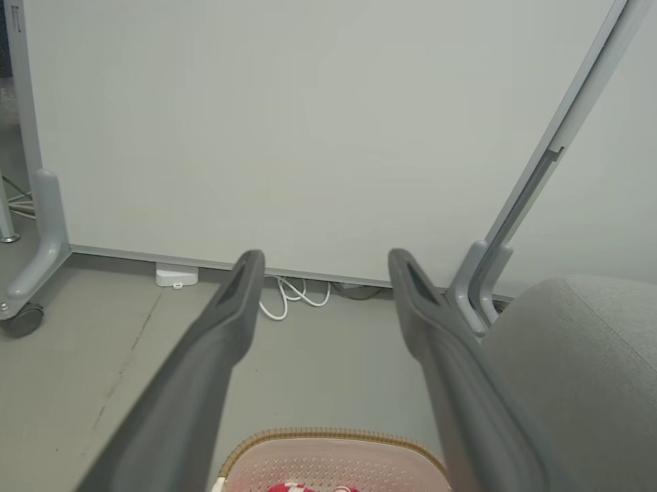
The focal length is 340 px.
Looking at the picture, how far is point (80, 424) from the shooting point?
50.8 cm

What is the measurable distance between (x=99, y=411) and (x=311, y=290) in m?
0.505

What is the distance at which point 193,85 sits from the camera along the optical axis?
1.863 feet

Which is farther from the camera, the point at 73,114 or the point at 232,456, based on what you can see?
the point at 73,114

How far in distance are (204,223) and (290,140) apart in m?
0.258

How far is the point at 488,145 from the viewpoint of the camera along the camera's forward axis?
689 millimetres

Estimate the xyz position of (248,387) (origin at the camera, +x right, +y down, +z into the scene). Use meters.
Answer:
(-0.147, 0.261, 0.627)

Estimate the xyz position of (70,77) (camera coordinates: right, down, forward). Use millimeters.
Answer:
(-427, -279, 540)

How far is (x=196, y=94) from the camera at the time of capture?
0.577m

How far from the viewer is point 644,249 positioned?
2.995ft

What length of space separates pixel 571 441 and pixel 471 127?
21.96 inches

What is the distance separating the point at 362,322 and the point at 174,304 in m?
0.437

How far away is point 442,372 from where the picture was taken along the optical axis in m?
0.066

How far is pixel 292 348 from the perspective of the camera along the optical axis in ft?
2.378

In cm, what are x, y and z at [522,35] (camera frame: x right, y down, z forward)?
(35.2, -38.2, 57.4)

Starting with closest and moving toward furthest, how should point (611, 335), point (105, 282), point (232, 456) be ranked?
point (232, 456)
point (611, 335)
point (105, 282)

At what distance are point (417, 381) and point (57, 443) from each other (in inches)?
24.84

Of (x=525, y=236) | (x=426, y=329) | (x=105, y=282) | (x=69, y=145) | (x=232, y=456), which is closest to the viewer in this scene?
(x=426, y=329)

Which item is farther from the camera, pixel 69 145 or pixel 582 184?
pixel 582 184

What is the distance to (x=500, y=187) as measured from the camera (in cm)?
75.2

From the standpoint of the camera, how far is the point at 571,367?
472mm

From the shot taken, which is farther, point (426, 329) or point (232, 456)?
point (232, 456)

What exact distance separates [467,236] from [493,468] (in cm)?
84.0
